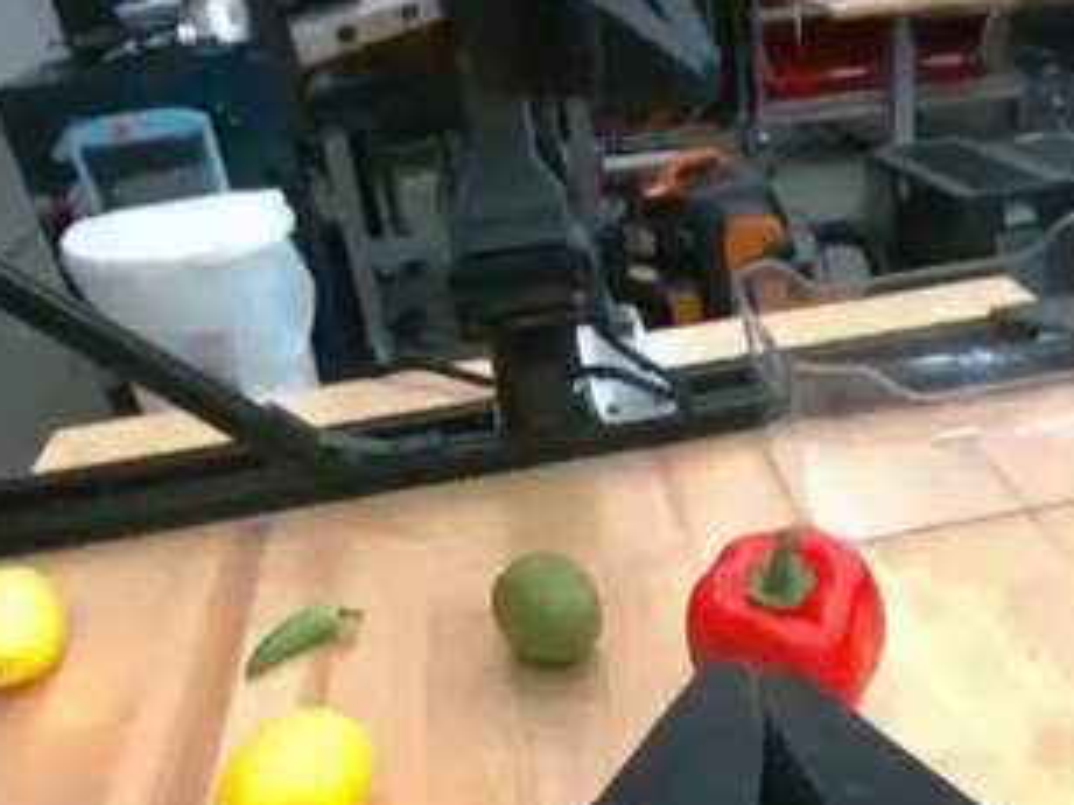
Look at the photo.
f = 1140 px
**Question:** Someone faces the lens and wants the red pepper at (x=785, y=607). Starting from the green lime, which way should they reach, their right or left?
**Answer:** left

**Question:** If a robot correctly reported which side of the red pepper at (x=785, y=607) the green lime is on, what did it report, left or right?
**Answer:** left

